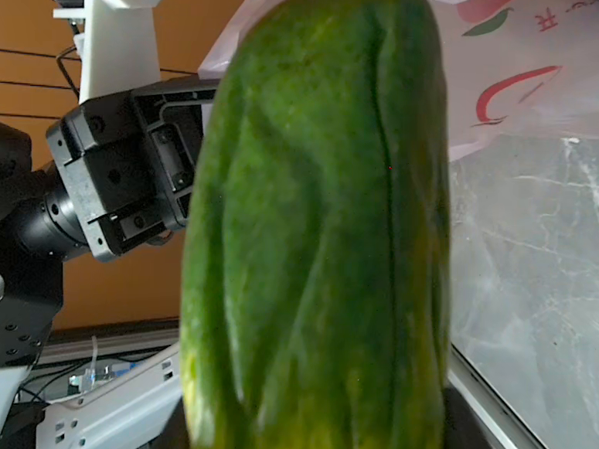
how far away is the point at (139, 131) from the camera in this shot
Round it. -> Around 24 centimeters.
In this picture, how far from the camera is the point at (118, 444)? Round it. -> Roughly 51 centimeters from the viewpoint.
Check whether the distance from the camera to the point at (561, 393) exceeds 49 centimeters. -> no
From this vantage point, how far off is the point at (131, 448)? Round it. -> 52 centimeters from the camera.
